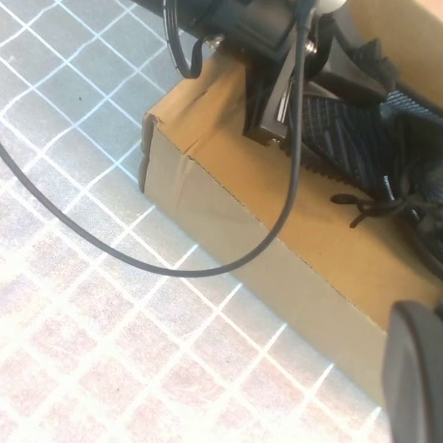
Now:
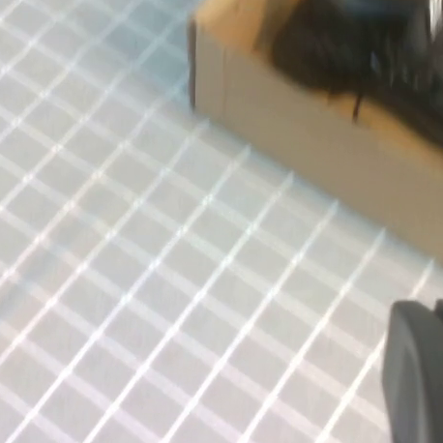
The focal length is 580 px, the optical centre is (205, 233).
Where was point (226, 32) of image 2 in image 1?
[185, 122]
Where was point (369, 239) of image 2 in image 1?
[316, 373]
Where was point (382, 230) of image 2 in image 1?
[330, 366]
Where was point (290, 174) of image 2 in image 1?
[238, 283]
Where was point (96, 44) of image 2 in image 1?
[33, 92]
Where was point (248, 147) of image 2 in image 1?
[196, 247]
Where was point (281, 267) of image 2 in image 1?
[214, 397]
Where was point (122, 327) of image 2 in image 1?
out of view
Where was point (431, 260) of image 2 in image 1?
[378, 405]
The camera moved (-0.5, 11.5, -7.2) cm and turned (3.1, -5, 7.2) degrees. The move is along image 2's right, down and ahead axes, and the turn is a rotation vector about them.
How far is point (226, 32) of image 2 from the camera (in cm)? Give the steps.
Match in image 1: (185, 122)
Lens distortion: small
Corrected for the turn = (185, 122) rotated by (-3.1, 5, -7.2) degrees = (224, 154)
Disparity in y = 154 − 32 = 122 px
Pixels from centre = 154 − 233 = -79 px
Depth = (focal length × move down − pixels from centre × move ahead) / disparity = (580 × 11.5 − (-79) × (-7.2)) / 122 = (6670 − 568.8) / 122 = 6101.2 / 122 = 50.0 cm
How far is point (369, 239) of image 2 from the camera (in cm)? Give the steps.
Match in image 1: (316, 373)
Lens distortion: small
Corrected for the turn = (316, 373) rotated by (-3.1, 5, -7.2) degrees = (391, 391)
Disparity in y = 391 − 239 = 152 px
Pixels from centre = 391 − 233 = 158 px
Depth = (focal length × move down − pixels from centre × move ahead) / disparity = (580 × 11.5 − 158 × (-7.2)) / 152 = (6670 − (-1137.6)) / 152 = 7807.6 / 152 = 51.4 cm
